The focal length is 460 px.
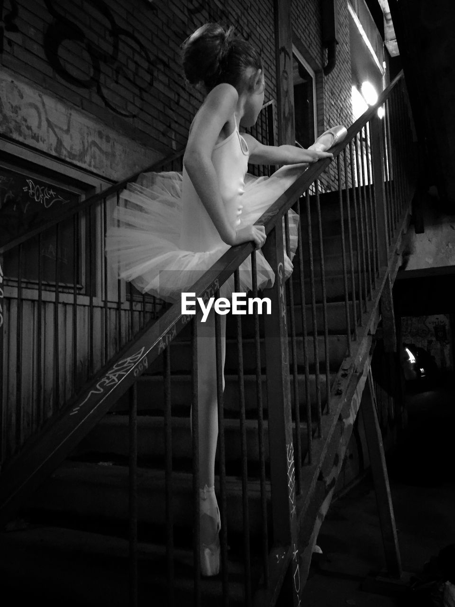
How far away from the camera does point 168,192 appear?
2.29 metres

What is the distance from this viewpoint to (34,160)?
3088 mm

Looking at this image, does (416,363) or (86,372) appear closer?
(86,372)

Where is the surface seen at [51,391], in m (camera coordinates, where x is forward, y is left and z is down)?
(3.16, 1.19, 0.60)

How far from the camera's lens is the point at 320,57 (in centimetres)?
854

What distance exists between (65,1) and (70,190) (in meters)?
1.37

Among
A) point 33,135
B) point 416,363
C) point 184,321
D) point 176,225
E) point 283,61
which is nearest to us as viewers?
point 184,321

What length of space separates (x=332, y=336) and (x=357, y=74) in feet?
33.1

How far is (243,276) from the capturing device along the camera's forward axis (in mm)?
1865

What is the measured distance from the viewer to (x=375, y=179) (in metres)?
3.23

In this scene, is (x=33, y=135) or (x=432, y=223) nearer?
(x=33, y=135)

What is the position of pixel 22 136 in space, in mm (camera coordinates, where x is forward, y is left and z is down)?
(2951, 1306, -1059)

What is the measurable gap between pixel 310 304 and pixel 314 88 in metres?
6.79

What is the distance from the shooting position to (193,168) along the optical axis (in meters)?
1.54

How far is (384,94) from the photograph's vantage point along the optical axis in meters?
3.40

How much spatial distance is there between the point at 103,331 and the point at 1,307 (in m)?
1.04

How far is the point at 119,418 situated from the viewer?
2857 millimetres

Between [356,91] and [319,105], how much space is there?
8.91ft

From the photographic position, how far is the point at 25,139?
9.75 ft

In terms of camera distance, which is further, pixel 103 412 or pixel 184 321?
pixel 184 321

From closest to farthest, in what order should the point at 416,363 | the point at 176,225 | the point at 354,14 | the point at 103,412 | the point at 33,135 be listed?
the point at 103,412, the point at 176,225, the point at 33,135, the point at 354,14, the point at 416,363

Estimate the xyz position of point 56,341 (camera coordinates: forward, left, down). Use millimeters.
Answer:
(2934, 1079, 241)

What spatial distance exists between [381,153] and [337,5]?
7587 millimetres
